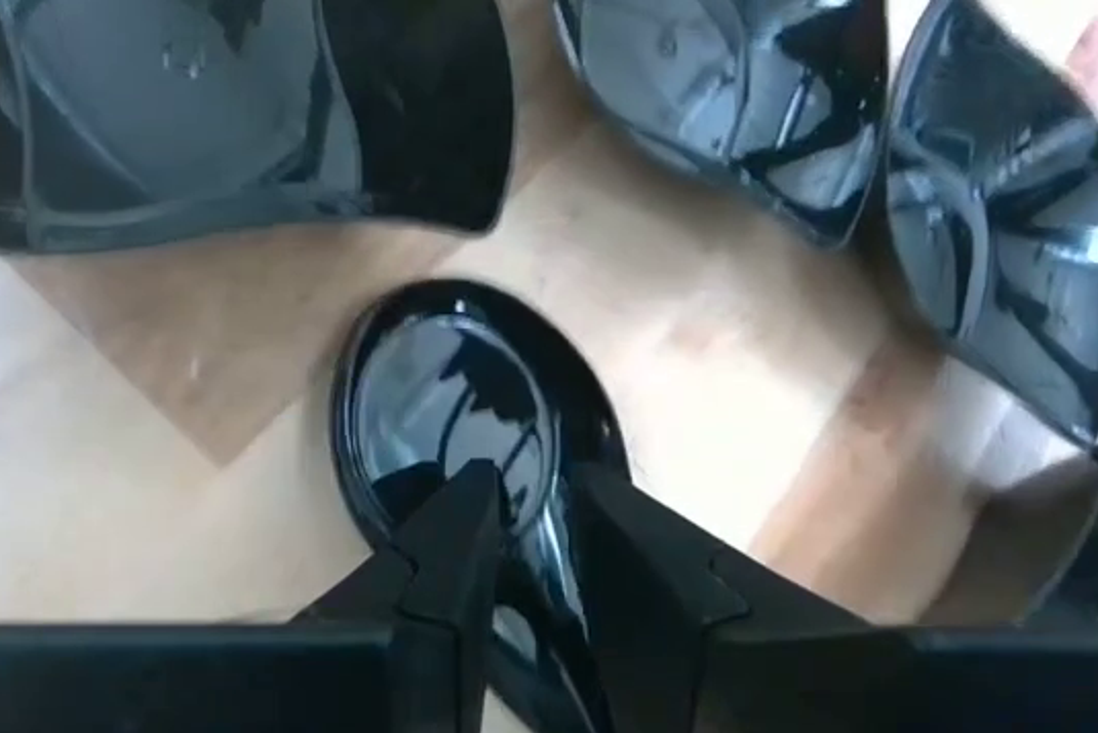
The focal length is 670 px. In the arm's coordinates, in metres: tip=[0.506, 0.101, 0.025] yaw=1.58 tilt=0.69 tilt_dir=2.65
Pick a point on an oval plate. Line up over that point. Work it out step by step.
Oval plate: pixel (454, 413)
Going straight down, the gripper lands at: (512, 486)
Error right in the image ~ -0.010 m
Error up in the image ~ 0.012 m
Image right, in the arm's axes = (cos(yaw), sin(yaw)) = (cos(1.58), sin(1.58)) = (-0.009, 1.000)
Image up, in the arm's axes = (-sin(yaw), cos(yaw)) = (-1.000, -0.009)
Move = error right * image right + error up * image up = -0.010 * (-0.009, 1.000) + 0.012 * (-1.000, -0.009) = (-0.012, -0.010) m
New position = tip + move = (0.506, 0.101) + (-0.012, -0.010) = (0.494, 0.091) m
Distance to move = sqrt((-0.012)**2 + (-0.010)**2) = 0.016 m
Lined up before moving (within 0.02 m)? 0.016 < 0.02, so yes
